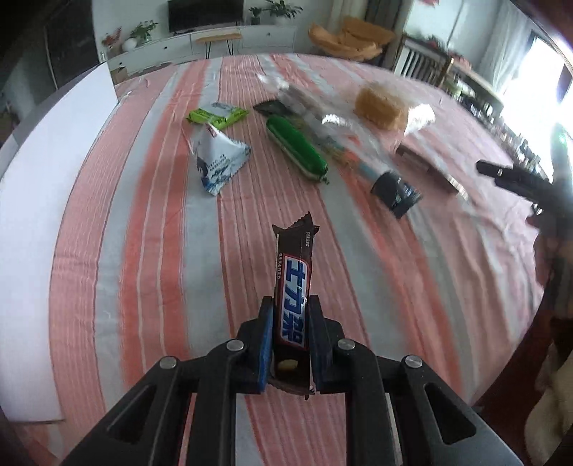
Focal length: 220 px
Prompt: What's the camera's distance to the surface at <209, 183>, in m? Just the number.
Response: 0.168

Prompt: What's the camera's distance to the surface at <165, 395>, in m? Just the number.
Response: 0.048

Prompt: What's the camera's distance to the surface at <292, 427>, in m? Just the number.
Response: 0.103

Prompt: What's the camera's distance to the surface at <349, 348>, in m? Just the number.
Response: 0.072

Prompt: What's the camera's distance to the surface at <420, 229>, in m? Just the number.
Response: 0.185

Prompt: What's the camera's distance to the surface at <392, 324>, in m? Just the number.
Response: 0.140

